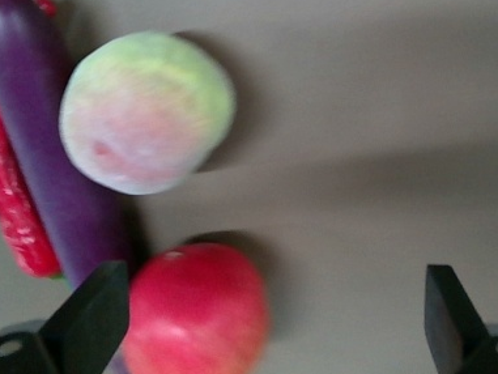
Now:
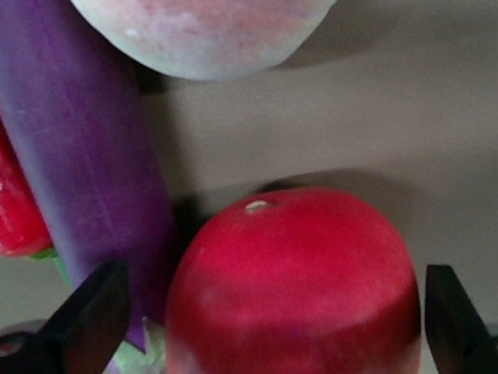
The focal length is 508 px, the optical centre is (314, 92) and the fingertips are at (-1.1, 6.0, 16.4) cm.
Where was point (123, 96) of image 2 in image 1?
[103, 194]
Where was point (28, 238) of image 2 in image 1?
[48, 268]
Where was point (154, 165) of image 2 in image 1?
[121, 228]
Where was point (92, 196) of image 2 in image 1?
[84, 247]
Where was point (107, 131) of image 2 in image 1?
[93, 213]
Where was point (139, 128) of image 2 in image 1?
[111, 211]
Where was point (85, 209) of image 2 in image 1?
[80, 253]
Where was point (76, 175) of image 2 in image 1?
[76, 236]
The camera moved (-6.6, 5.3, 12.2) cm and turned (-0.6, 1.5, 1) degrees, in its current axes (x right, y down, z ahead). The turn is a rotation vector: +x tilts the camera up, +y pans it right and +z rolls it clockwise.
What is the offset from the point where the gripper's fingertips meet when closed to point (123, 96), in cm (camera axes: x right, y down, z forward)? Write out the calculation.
Match in image 1: (103, 194)
Lens distortion: small
Without the rotation = (103, 194) rotated by (0.6, -1.5, -1) degrees = (89, 193)
Parallax in y = 193 - 96 = 97 px
Pixels from centre = 193 - 92 = 101 px
Depth = (focal length * move down - pixels from centre * move ahead) / parallax = (508 * 5.3 - 101 * 12.2) / 97 = (2692.4 - 1232.2) / 97 = 1460.2 / 97 = 15.1 cm
Right of the camera = (x - centre x) * depth / focal length = (123 - 314) * 15.1 / 508 = -5.7 cm
Down from the camera = (y - centre y) * depth / focal length = (96 - 92) * 15.1 / 508 = 0.1 cm
From the fingertips = (right, down, depth) - fingertips = (-5.7, 0.1, 15.1) - (-1.1, 6.0, 16.4) = (-4.6, -5.9, -1.3) cm
Is that point where the fingertips would close? no
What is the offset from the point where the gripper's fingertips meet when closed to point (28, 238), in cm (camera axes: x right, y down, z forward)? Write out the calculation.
Match in image 1: (48, 268)
Lens distortion: small, but there's too little parallax to triangulate reliably
Estimated depth ≈ 16.5 cm
Right of the camera = (x - centre x) * depth / focal length = (28 - 314) * 16.5 / 508 = -9.3 cm
Down from the camera = (y - centre y) * depth / focal length = (238 - 92) * 16.5 / 508 = 4.7 cm
From the fingertips = (right, down, depth) - fingertips = (-9.3, 4.7, 16.5) - (-1.1, 6.0, 16.4) = (-8.2, -1.3, 0.1) cm
Is that point where the fingertips would close? no
